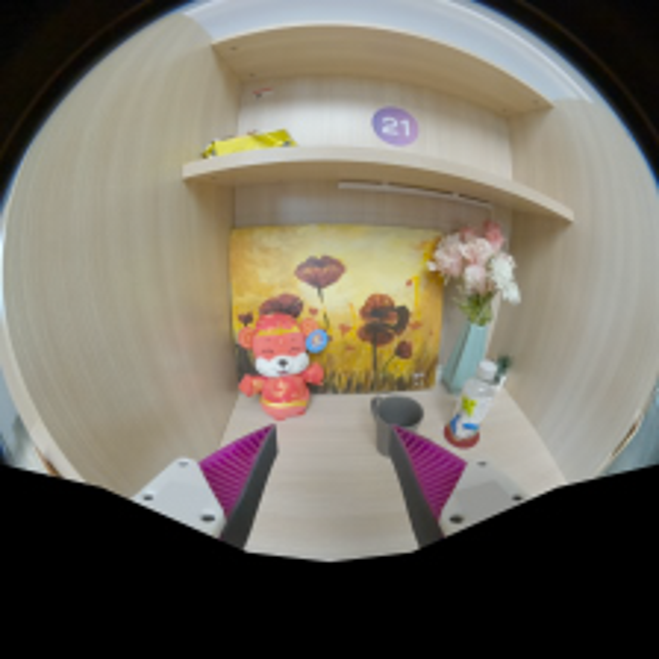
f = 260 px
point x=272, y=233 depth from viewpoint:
53.9 cm
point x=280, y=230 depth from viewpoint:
53.9 cm
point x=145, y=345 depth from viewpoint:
26.0 cm
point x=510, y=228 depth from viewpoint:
55.2 cm
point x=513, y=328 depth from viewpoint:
58.9 cm
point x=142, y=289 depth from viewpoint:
25.1 cm
